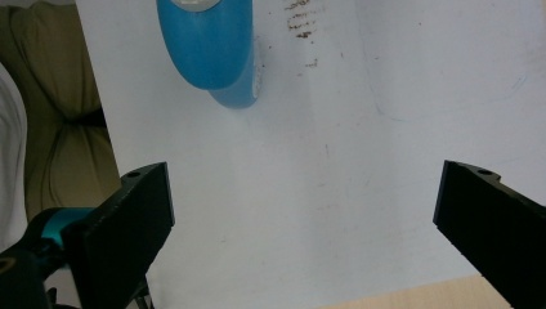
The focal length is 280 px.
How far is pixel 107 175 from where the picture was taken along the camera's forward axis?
1.469 ft

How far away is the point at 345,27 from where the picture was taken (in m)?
0.308

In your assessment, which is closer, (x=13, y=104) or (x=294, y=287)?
(x=294, y=287)

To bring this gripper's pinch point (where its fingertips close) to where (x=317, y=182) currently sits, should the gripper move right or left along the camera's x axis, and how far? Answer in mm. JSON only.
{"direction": "right", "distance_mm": 42}

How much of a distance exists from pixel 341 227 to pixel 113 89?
11.91 inches

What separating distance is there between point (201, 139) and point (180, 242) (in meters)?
0.122

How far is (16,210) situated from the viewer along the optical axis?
41.6cm

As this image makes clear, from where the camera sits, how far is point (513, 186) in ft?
1.043

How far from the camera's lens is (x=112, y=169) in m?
0.452

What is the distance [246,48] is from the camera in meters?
0.162

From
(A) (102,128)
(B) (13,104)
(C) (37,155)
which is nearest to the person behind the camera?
(B) (13,104)

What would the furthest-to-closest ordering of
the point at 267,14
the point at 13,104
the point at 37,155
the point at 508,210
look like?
the point at 37,155, the point at 13,104, the point at 267,14, the point at 508,210

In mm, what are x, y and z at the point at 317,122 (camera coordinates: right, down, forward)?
(51, -35, 315)

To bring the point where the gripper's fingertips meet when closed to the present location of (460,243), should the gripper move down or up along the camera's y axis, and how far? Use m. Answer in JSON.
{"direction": "down", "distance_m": 0.022}

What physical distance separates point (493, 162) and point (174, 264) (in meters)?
0.385

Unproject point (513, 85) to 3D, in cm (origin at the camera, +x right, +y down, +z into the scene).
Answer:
(27.0, -7.7, 31.1)

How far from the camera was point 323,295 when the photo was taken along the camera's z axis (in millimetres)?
327

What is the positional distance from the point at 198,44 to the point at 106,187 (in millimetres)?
387

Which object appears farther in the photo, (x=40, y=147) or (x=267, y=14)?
(x=40, y=147)

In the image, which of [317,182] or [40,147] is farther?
[40,147]

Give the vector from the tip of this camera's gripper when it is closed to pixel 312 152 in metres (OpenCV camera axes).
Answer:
(0.036, -0.008, 0.205)

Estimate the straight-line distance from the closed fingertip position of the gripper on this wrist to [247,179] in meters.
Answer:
0.211

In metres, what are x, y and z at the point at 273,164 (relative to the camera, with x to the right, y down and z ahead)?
(0.001, 0.012, 0.318)

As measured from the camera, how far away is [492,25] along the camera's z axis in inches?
12.12

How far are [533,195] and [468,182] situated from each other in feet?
1.107

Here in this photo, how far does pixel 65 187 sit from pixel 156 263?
23.0cm

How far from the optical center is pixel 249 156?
0.318 m
